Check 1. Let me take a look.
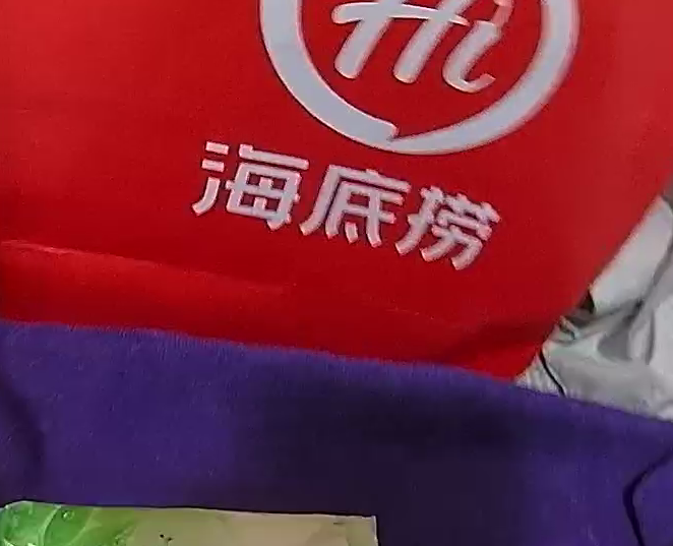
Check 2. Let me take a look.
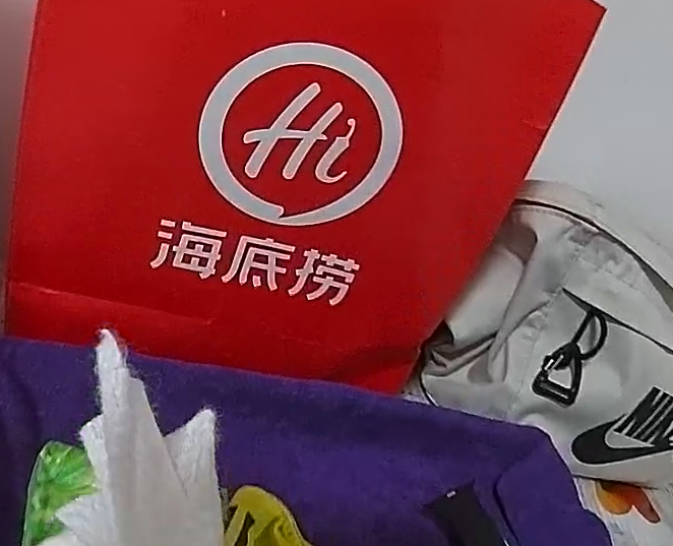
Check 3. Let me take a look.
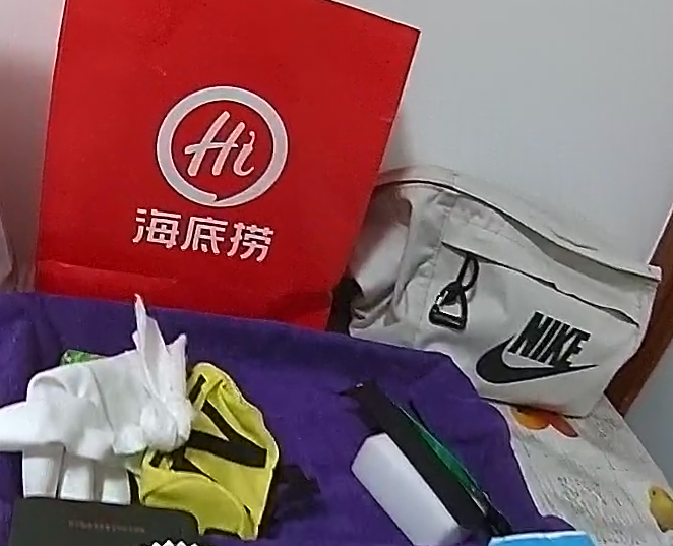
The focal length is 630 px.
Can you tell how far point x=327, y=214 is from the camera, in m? Approximately 0.454 metres.
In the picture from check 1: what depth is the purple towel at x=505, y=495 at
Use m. Approximately 0.248 metres.
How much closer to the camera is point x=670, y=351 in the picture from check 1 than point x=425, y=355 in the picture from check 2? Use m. 0.152 metres.
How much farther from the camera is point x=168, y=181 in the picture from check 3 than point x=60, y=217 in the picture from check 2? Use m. 0.150 metres.
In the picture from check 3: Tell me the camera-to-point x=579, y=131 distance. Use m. Approximately 0.652 metres.
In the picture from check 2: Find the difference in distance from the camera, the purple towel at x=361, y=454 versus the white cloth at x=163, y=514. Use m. Approximately 0.231 metres.
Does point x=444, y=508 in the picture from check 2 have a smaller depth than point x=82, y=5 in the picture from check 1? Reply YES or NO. NO.
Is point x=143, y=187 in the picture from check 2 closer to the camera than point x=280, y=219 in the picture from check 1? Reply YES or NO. NO.
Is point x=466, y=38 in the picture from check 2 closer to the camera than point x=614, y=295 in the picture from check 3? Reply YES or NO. YES.
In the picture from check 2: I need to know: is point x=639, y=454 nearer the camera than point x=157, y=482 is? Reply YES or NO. NO.
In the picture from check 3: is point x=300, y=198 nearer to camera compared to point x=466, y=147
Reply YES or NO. YES.
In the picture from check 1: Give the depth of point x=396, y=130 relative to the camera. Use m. Approximately 0.180 metres.
